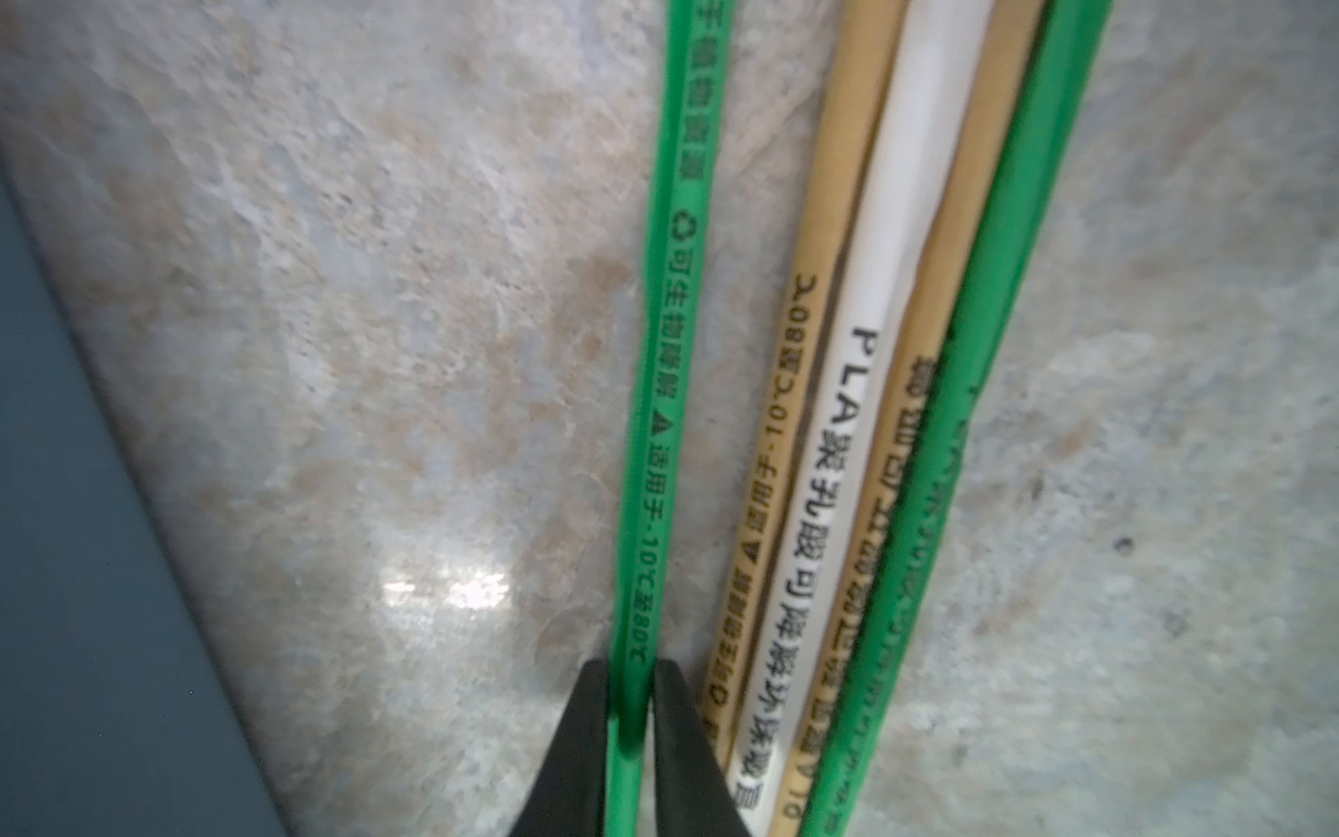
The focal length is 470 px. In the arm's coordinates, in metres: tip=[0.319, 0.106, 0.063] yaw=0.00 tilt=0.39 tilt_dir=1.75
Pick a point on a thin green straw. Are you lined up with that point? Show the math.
Thin green straw: at (667, 364)
Where the gripper would land: (652, 686)
Gap right in the picture ~ 0.003 m
Gap up in the picture ~ 0.060 m
Picture right, in the arm's axes = (cos(yaw), sin(yaw)) = (cos(0.00), sin(0.00)) = (1.000, 0.000)
Picture up, in the arm's axes = (-sin(yaw), cos(yaw)) = (0.000, 1.000)
Move = gap right * picture right + gap up * picture up = 0.003 * (1.000, 0.000) + 0.060 * (0.000, 1.000) = (0.003, 0.060) m
Target = tip + move = (0.319, 0.106) + (0.003, 0.060) = (0.322, 0.166) m
Distance to move = sqrt(0.003**2 + 0.060**2) = 0.060 m
Lined up (within 0.02 m)? 0.060 >= 0.02, so no
